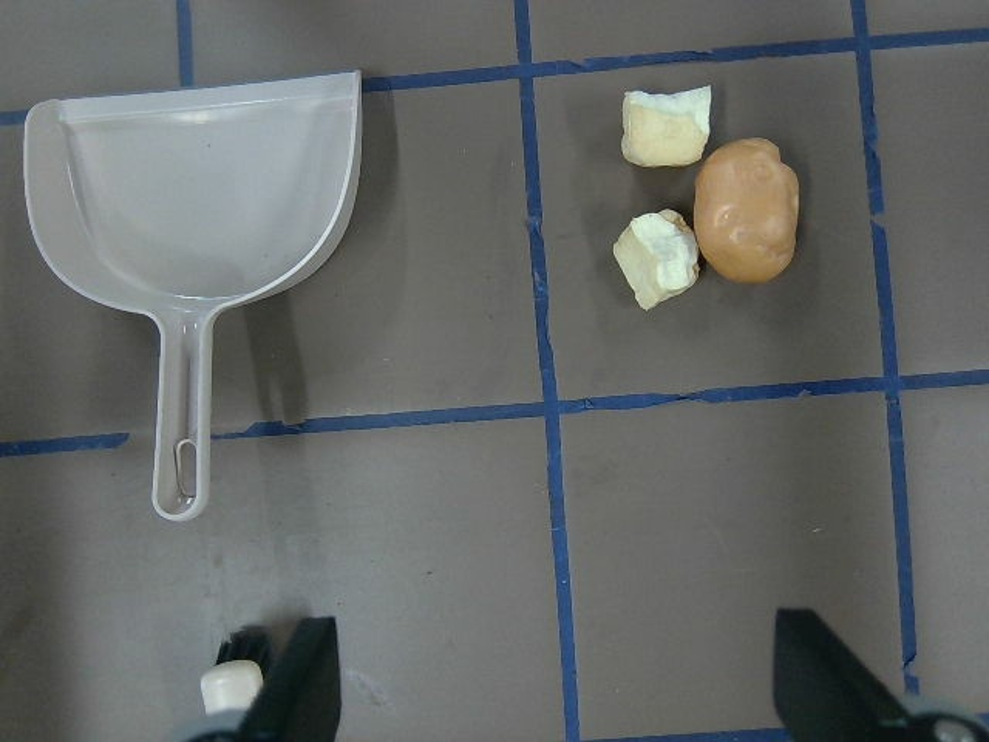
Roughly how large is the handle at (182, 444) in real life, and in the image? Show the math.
Actual span ≈ 13.0 cm
Opposite edges: (181, 520), (184, 313)
Apparent span = √((184 − 181)² + (520 − 313)²) = 207 px
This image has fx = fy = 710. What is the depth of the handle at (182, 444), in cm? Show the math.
Depth = focal length × actual span / apparent span = 710 × 13.0 / 207 = 44.6 cm
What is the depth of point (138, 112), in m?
0.504
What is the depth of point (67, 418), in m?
0.513
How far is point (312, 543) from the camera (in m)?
0.507
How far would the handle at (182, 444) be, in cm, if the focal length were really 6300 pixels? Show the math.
Depth = focal length × actual span / apparent span = 6300 × 13.0 / 207 = 395.7 cm
